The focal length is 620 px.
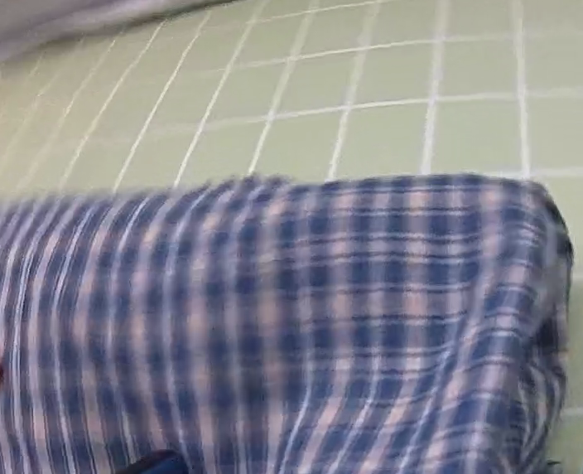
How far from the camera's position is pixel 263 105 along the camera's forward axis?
0.353m

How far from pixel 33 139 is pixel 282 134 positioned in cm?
21.7

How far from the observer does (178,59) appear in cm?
42.1

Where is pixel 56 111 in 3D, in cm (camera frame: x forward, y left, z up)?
(44.5, 18.3, 9.8)

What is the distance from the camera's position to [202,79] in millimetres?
394

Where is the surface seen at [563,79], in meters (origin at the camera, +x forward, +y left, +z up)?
(0.290, -0.138, 0.085)

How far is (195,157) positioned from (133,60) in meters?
0.150

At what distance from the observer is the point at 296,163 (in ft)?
1.025

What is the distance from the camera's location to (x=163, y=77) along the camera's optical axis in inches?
16.27

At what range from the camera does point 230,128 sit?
13.83 inches

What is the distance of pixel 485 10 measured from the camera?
34.1 cm

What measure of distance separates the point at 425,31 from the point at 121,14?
22.1 centimetres

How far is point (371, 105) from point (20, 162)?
0.857ft

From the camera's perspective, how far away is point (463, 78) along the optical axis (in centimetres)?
31.3

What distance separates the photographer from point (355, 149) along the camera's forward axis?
30.5 centimetres

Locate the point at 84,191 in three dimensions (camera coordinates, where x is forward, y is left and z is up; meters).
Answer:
(0.366, 0.129, 0.030)
